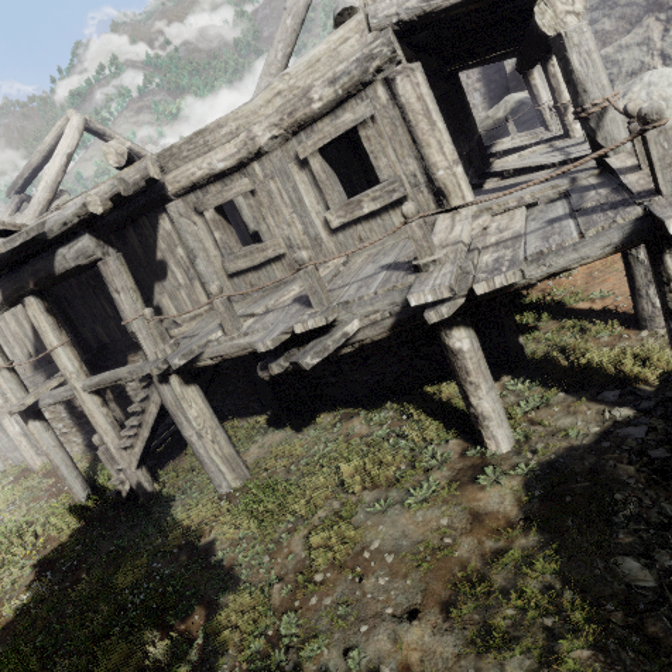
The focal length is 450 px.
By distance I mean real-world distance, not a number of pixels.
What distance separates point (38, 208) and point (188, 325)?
5570 mm

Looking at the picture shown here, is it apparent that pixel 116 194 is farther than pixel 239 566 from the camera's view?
Yes

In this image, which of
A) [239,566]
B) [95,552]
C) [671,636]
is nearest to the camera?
[671,636]

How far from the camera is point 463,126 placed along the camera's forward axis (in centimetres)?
1100

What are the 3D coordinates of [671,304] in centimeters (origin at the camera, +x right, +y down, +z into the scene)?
(327, -28, 478)

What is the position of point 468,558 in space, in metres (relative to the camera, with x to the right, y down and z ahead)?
(1.42, 2.43, 4.83)

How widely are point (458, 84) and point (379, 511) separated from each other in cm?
945

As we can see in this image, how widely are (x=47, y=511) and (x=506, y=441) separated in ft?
36.9

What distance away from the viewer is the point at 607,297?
8489 mm

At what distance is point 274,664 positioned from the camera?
453 centimetres

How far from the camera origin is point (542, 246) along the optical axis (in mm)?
4983

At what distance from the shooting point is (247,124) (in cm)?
781

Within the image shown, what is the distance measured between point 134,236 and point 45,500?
26.4 feet

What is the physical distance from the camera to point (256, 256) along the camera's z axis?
28.3 ft

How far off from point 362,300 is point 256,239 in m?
6.20

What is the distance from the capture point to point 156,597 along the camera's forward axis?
244 inches

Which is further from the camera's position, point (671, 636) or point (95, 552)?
point (95, 552)

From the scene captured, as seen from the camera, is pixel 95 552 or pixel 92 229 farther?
pixel 95 552

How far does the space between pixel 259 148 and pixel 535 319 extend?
5.88m

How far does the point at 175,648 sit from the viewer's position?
528 cm

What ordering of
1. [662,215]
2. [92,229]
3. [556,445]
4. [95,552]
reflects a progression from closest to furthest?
[662,215] → [556,445] → [92,229] → [95,552]

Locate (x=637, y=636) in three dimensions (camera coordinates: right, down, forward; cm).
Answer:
(238, 239, 358)

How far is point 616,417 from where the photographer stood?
581 centimetres
